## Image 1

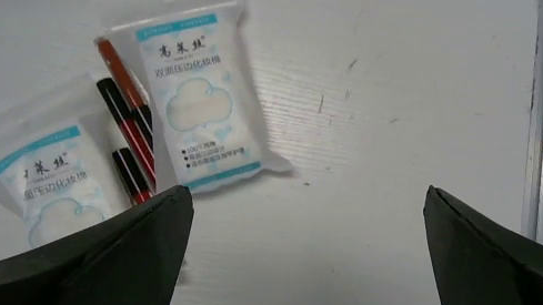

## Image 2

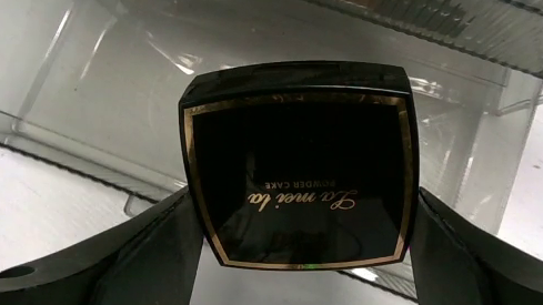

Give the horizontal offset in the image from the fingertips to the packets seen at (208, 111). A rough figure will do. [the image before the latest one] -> 81 mm to the left.
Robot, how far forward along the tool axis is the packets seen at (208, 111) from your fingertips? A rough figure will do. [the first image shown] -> 141 mm.
